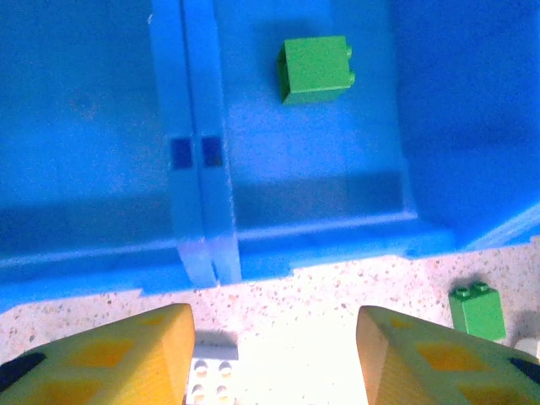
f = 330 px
Am I to the right of the divider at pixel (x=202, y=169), meaning I should slide left? Reply YES or NO.

YES.

I'm teleoperating. How do I nudge the gripper in its own frame to get to the white brick at pixel (x=211, y=375)? Use cm. Reply in plain English.

From the current fingertip position, the white brick at pixel (x=211, y=375) is reached by moving 4.1 centimeters to the left, 12.6 centimeters down and 7.0 centimeters forward.

Determine the vertical component, in the gripper camera image, of the divider's offset from the gripper's pointing line. Use cm. Reply in plain English.

In the end effector frame, the vertical misalignment between the approach axis and the divider is 3.0 centimeters up.

Operator check: the loose green brick at pixel (x=477, y=310) left or right of TCP? Reply in plain English.

In this image, the loose green brick at pixel (x=477, y=310) sits on the gripper's right.

find the forward offset of the boxed green brick at pixel (x=315, y=69) from the fingertips along the tool axis
Use cm. Reply in plain English.

The approach depth from the fingertips to the boxed green brick at pixel (x=315, y=69) is about 14.5 centimeters.

How much do the fingers need to go left or right to get in line with the boxed green brick at pixel (x=315, y=69)? Use cm. Reply in plain English.

Laterally, the boxed green brick at pixel (x=315, y=69) lies away from the gripper tips by 2.3 centimeters to the right.

how far forward must the claw go to be level with the divider
Use cm. Reply in plain English.

The divider lies ahead of the gripper tips, along the gripper axis, by 4.1 centimeters.

